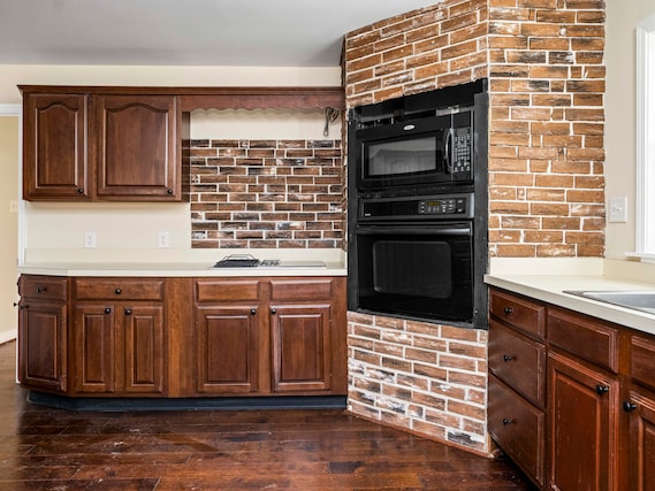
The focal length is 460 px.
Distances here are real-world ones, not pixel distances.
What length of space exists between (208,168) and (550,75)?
87.1 inches

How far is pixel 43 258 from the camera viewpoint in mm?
3257

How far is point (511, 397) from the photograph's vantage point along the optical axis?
6.52 ft

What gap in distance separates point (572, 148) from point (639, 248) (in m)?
0.56

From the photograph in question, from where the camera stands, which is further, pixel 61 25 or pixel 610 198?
pixel 61 25

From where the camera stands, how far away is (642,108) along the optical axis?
203 centimetres

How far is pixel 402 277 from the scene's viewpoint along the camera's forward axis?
8.37 ft

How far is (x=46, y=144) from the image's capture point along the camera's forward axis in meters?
2.96

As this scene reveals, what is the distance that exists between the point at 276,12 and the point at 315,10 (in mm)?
222

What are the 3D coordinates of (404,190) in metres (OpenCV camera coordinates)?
(0.42, -0.30, 2.51)

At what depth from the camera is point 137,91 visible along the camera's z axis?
9.69 ft

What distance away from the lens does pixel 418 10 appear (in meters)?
2.47

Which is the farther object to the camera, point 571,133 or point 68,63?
point 68,63

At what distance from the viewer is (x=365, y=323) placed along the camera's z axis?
8.76 ft

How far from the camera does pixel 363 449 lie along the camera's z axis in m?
2.29

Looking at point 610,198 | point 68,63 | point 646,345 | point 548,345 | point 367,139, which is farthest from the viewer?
point 68,63

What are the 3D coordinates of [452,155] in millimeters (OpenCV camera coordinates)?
(634, -455, 2326)

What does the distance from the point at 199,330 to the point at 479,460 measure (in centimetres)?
167

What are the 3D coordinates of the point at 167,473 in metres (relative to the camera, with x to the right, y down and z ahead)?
(-0.72, 1.03, 2.04)

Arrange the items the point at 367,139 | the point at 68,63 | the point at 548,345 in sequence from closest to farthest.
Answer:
1. the point at 548,345
2. the point at 367,139
3. the point at 68,63

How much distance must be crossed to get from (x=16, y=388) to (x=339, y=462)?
2.43 m

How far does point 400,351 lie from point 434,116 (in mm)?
1274

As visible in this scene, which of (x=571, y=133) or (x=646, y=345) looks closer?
(x=646, y=345)
